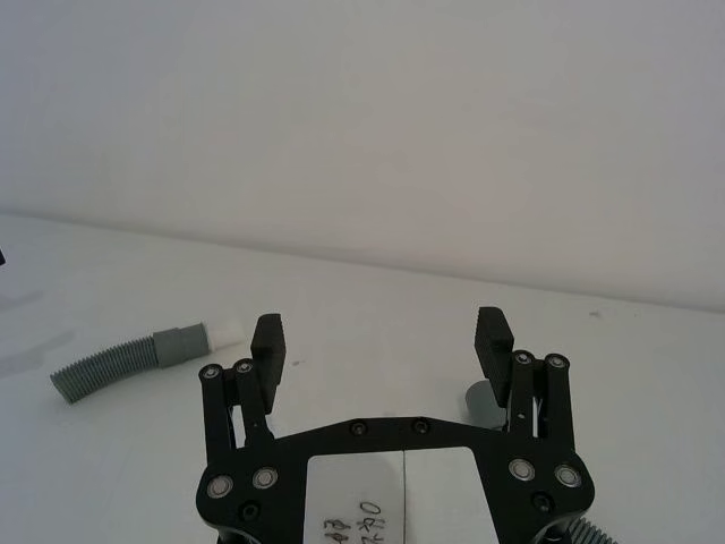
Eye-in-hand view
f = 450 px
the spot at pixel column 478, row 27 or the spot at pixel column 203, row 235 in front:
The spot at pixel column 478, row 27
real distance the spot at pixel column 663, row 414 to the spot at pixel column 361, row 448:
0.302 m
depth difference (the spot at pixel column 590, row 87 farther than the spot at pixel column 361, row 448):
0.220 m
